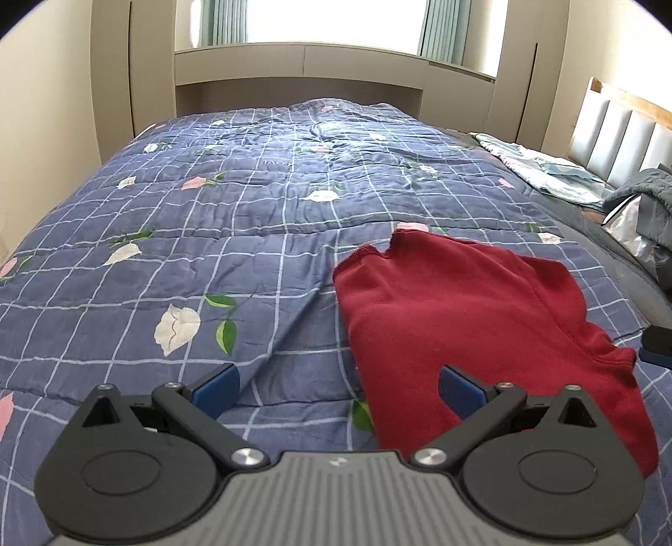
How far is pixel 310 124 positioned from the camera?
2.730 feet

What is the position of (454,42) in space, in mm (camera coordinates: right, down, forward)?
(805, -1751, 1561)

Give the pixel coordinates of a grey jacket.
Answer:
[655,202]

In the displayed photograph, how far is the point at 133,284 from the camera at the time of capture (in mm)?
266

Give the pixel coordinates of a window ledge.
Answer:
(294, 63)

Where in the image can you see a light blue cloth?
[550,172]

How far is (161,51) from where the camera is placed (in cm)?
104.1

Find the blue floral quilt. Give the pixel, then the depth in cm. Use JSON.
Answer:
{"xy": [235, 235], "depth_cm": 35.0}

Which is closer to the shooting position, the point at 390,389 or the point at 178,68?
the point at 390,389

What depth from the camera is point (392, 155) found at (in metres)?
0.59

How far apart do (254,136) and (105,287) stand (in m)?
0.59

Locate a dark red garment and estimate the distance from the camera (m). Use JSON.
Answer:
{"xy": [471, 319], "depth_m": 0.204}

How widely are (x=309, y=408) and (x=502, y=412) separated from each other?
149 mm

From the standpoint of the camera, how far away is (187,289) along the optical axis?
10.54 inches

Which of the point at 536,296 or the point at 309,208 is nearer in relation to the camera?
the point at 536,296

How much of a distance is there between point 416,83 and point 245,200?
1534 millimetres

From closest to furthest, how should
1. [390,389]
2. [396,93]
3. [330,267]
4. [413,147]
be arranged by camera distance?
[390,389] < [330,267] < [413,147] < [396,93]

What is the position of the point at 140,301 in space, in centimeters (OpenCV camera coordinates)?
(-18.7, 1.0, 24.9)

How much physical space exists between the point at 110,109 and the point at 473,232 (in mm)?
1901

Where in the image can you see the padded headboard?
(622, 135)

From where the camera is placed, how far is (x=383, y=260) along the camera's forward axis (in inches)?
10.51

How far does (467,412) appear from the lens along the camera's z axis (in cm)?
10.7

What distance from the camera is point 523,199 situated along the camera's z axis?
50.2cm
